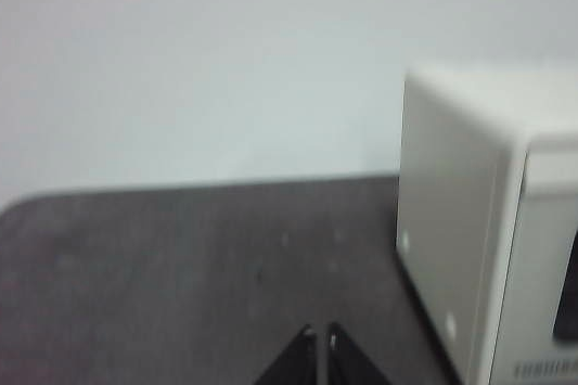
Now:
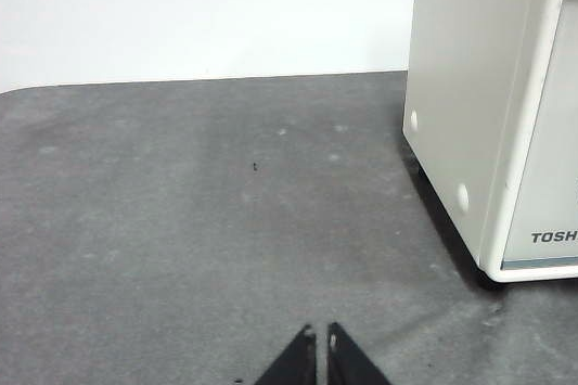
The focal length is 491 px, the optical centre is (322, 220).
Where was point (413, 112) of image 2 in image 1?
[405, 232]
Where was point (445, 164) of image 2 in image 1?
[434, 290]
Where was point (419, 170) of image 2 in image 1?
[411, 285]
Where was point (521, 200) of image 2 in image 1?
[500, 340]
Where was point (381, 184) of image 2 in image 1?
[377, 297]
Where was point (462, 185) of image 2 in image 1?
[450, 315]
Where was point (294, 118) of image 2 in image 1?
[295, 225]
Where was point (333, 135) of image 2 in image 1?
[331, 242]
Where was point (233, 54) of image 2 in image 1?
[238, 161]
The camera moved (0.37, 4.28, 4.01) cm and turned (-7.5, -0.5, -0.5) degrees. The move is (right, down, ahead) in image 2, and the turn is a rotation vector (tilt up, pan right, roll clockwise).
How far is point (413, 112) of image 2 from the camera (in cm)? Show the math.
In image 1: (405, 232)
Lens distortion: small
Without the rotation = (405, 232) rotated by (7.5, 0.5, 0.5) degrees = (410, 168)
Parallax in y = 168 − 112 = 56 px
Pixels from centre = 168 − 220 = -52 px
Depth = (focal length × move down − pixels from centre × move ahead) ÷ parallax = (491 × 4.28 − (-52) × 4.01) ÷ 56 = (2101.48 − (-208.52)) ÷ 56 = 2310 ÷ 56 = 41.2 cm
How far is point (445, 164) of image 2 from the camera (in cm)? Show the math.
In image 1: (434, 290)
Lens distortion: small
Without the rotation = (434, 290) rotated by (7.5, 0.5, 0.5) degrees = (437, 226)
Parallax in y = 226 − 164 = 62 px
Pixels from centre = 226 − 220 = 6 px
Depth = (focal length × move down − pixels from centre × move ahead) ÷ parallax = (491 × 4.28 − 6 × 4.01) ÷ 62 = (2101.48 − 24.06) ÷ 62 = 2077.42 ÷ 62 = 33.5 cm
